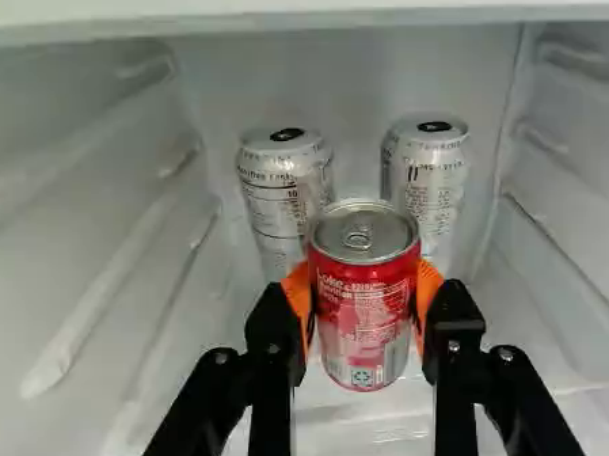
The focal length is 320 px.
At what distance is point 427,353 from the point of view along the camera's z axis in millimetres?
129

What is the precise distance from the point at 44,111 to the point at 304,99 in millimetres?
224

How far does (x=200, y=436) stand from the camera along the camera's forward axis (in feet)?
0.355

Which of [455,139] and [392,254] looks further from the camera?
[455,139]

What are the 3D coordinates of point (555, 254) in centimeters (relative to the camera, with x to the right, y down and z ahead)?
(26.3, 2.9, 30.0)

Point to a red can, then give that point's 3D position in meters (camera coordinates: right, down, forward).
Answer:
[364,339], at (0.030, 0.056, 0.163)

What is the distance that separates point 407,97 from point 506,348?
302 millimetres

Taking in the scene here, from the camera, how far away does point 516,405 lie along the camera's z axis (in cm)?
9.7

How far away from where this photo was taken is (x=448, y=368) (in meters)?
0.112

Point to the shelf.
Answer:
(535,352)

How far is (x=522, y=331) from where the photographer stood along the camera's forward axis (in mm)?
363

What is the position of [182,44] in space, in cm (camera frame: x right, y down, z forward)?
(-11.5, -17.6, 32.8)

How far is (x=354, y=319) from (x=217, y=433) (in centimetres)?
6.9

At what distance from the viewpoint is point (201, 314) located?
0.374m

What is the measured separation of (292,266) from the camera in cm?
24.1

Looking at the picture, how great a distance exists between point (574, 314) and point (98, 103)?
17.03 inches

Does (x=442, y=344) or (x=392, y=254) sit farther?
(x=392, y=254)

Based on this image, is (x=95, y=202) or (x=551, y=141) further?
(x=551, y=141)

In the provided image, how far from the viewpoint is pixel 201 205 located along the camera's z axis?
39.0 centimetres
